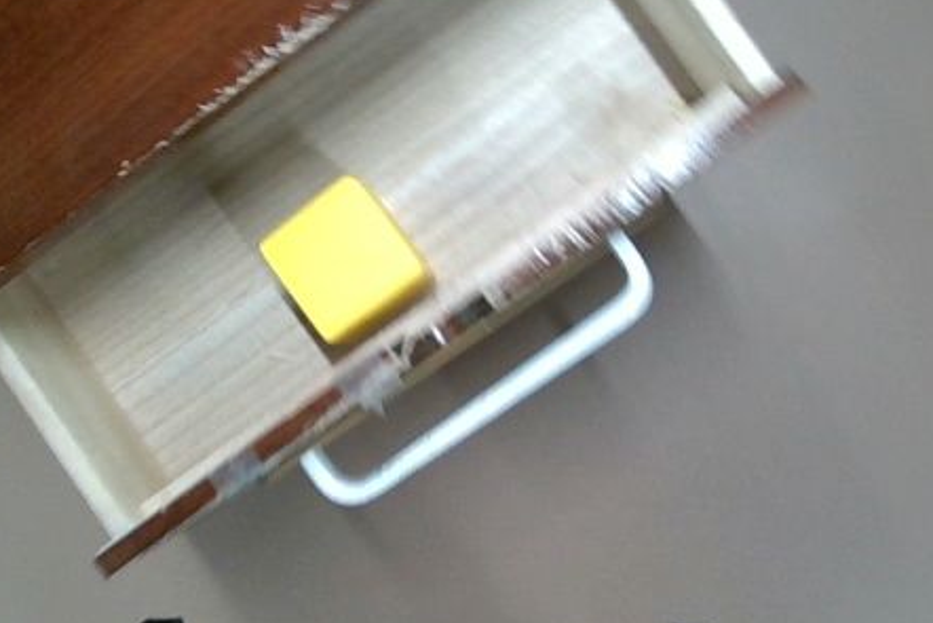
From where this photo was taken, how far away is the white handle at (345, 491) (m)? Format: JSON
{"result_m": 0.341}
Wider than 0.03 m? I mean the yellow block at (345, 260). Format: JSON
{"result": true}
